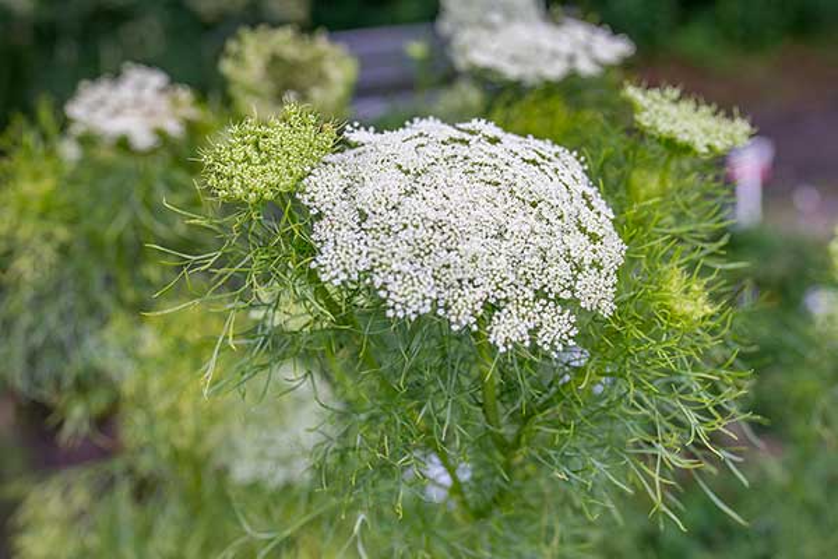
Operator: If I'm looking through this camera, how far away is the dense white flower cluster at (x=468, y=228)?
A: 0.76 metres
B: 0.43 metres
C: 1.38 metres
D: 2.47 metres
Robot: B: 0.43 metres
Operator: What depth would a depth sensor at the camera report for the green bud cluster at (x=267, y=155)?
A: 0.44 metres
B: 0.82 metres
Robot: A: 0.44 metres
Operator: Based on this photo, what's the distance between the green bud cluster at (x=267, y=155) and the dense white flower cluster at (x=468, y=228)?
A: 0.14 metres
B: 0.26 metres
C: 0.08 metres
Robot: C: 0.08 metres
Operator: the depth at the point at (x=341, y=146)?
A: 0.24 metres
B: 0.87 metres
C: 0.46 metres
D: 0.13 metres
Robot: C: 0.46 metres
Operator: Report the depth value at the point at (x=623, y=355).
A: 0.82 metres
B: 1.44 metres
C: 0.47 metres
Robot: C: 0.47 metres
Operator: How much is the distance from the point at (x=623, y=355) to the point at (x=341, y=146)?
A: 0.06 metres
B: 0.29 metres
C: 0.63 metres
D: 0.13 metres
Robot: D: 0.13 metres
